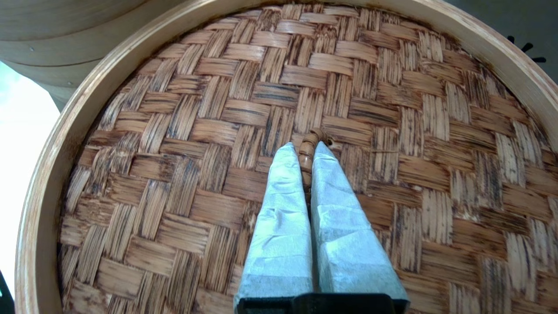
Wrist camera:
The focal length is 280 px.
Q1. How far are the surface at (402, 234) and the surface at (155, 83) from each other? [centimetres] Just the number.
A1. 15.2

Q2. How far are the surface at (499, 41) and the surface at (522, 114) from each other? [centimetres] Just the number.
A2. 4.2

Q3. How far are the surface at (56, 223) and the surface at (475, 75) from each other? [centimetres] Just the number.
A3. 23.7

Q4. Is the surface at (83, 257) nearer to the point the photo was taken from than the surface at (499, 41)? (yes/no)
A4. yes

